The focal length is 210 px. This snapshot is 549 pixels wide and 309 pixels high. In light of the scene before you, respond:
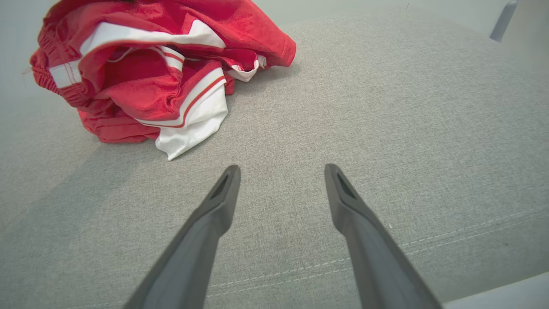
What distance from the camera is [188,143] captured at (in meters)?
0.223

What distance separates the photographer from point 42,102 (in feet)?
1.270

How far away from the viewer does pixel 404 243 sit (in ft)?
0.545

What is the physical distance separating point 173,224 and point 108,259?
0.218 ft

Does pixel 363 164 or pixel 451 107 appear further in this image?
pixel 451 107

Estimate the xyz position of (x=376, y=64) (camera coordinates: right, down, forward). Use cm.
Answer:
(13.8, -12.1, 28.2)

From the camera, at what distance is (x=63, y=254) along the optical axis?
0.193m

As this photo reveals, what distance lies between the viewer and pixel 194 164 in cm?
22.3

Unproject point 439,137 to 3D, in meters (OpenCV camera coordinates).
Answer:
(0.163, -0.015, 0.204)

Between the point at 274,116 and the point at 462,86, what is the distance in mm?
222

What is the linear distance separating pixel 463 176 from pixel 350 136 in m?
0.104

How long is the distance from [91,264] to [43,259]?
0.195ft

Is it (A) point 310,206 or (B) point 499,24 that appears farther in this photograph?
(B) point 499,24

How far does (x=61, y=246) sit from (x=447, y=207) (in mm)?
358

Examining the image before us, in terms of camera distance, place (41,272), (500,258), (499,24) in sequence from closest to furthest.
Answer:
(500,258) < (41,272) < (499,24)

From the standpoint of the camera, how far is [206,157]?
22.5 cm

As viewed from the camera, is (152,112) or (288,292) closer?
(288,292)

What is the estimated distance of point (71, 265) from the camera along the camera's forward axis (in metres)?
0.188

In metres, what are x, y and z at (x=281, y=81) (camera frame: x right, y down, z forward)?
(0.010, -0.098, 0.285)

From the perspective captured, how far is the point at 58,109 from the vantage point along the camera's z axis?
13.75 inches

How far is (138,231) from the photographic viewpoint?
19.4 centimetres

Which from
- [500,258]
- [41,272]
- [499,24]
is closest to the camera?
[500,258]

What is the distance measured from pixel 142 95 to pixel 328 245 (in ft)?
0.699
